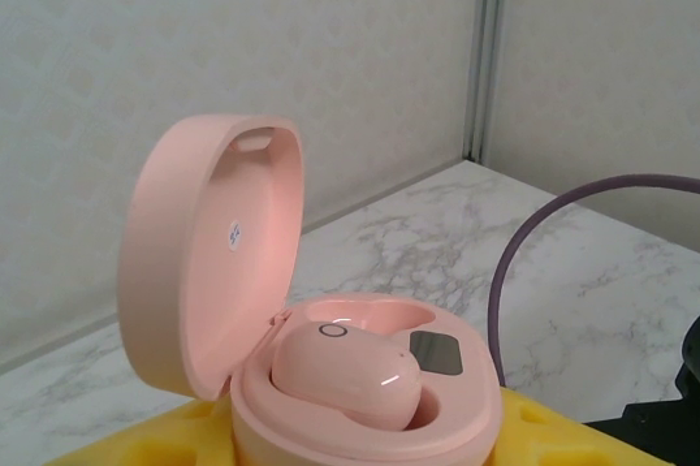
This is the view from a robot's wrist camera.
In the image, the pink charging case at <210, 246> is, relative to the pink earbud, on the left.
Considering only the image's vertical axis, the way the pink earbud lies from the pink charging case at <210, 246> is down.
